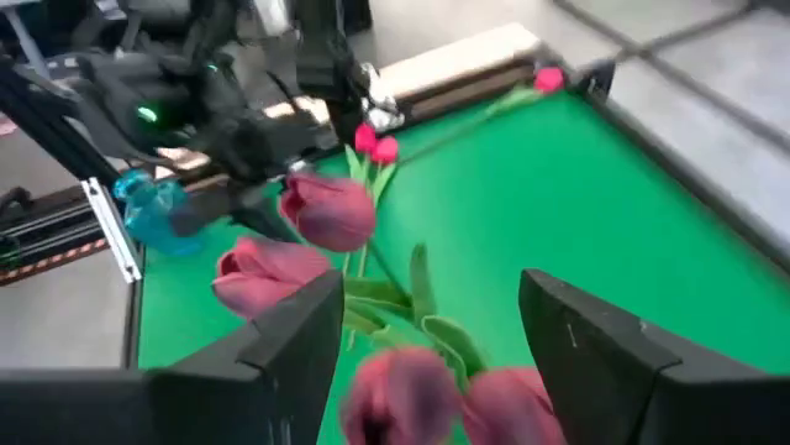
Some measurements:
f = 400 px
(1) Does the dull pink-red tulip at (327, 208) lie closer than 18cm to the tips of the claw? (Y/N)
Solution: Y.
